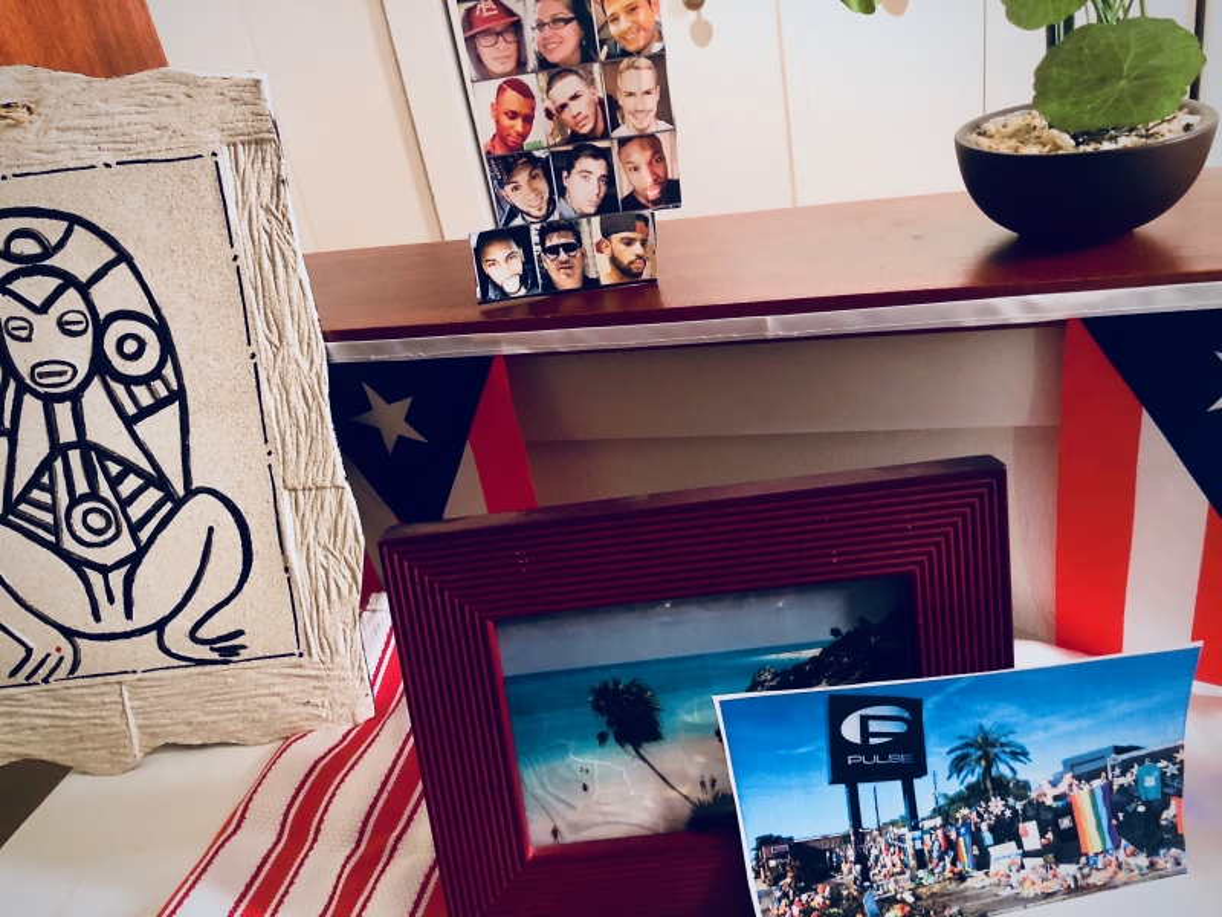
The green leaf shape located at (1117, 75) — how long is it? Tell me briefly. Looks like 5.3 centimeters.
wondering how long the white star on flag located at (388, 419) is
Tell me briefly. Around 3.5 centimeters, longest side.
Determine the physical width of the photo of smiling man located at (526, 190). Tell me briefly. I'd say 2.4 centimeters.
